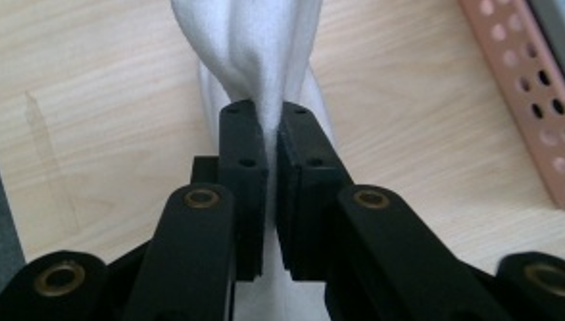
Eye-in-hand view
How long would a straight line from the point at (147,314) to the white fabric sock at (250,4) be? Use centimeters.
7.4 cm

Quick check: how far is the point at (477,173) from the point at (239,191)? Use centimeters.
20.4 cm

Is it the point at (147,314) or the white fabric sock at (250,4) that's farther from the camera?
the white fabric sock at (250,4)

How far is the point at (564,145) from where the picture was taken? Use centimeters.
22.1 cm

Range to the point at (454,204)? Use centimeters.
24.9 cm

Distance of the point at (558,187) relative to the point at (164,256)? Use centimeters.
24.2 cm

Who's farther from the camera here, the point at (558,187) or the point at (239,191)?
the point at (558,187)

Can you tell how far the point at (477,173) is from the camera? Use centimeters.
25.0 cm

